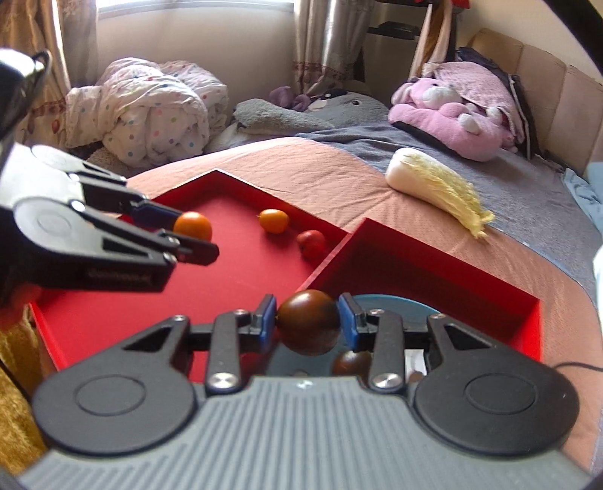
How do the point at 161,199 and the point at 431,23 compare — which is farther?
the point at 431,23

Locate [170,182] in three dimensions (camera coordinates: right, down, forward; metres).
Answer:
(-0.227, -0.084, 0.426)

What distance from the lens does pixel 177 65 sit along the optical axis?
92.0cm

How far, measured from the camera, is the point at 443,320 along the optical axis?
0.084m

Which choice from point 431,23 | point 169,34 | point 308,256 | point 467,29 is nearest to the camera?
point 308,256

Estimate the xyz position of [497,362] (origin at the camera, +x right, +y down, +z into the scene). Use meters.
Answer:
(0.050, 0.034, 0.054)

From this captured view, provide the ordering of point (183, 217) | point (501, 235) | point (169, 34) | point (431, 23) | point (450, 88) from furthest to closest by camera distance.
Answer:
point (431, 23) → point (169, 34) → point (450, 88) → point (501, 235) → point (183, 217)

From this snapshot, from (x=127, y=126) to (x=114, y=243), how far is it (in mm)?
791

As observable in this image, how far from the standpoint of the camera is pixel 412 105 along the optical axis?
0.839 meters

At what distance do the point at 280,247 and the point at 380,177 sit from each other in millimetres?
286

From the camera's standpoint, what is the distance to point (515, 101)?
2.845ft

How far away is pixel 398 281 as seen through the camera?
0.303 m

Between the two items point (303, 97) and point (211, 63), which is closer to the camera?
point (211, 63)

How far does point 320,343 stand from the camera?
0.131 meters

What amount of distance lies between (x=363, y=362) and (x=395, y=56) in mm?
2114

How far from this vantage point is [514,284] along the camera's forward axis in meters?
0.319

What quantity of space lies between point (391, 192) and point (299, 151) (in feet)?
0.670

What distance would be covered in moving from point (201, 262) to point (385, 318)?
0.135 m

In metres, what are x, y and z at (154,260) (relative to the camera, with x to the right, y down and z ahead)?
(-0.073, 0.013, 0.120)

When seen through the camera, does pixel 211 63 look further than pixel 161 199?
Yes

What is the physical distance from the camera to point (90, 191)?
0.464 ft

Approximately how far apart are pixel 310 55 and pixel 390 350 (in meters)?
1.616

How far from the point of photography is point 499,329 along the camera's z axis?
9.97 inches
